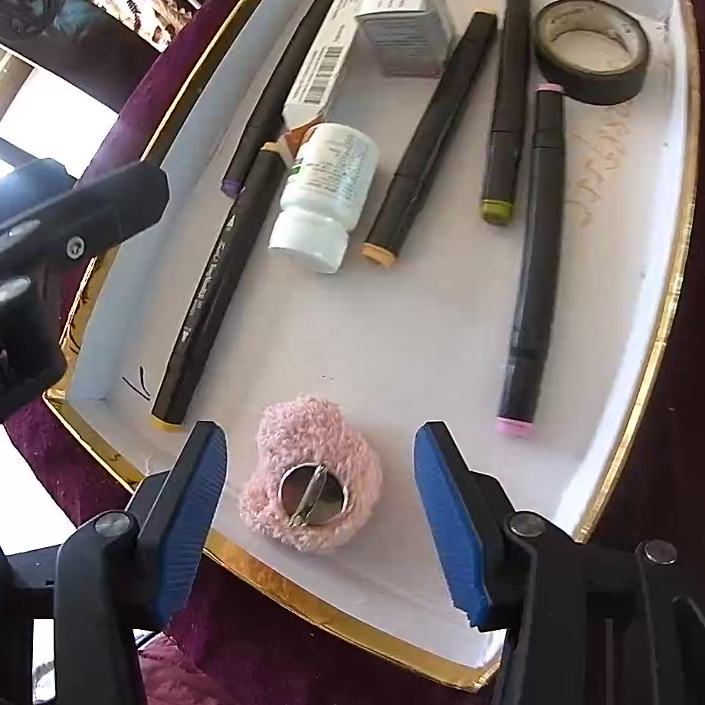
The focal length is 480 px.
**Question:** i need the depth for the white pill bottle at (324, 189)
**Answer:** 17.1 cm.

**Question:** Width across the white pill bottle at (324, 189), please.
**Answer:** It's about 3.2 cm across.

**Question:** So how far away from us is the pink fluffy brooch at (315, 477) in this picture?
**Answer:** The pink fluffy brooch at (315, 477) sits about 15.4 cm away.

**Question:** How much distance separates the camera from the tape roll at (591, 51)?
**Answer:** That's 16.1 cm.

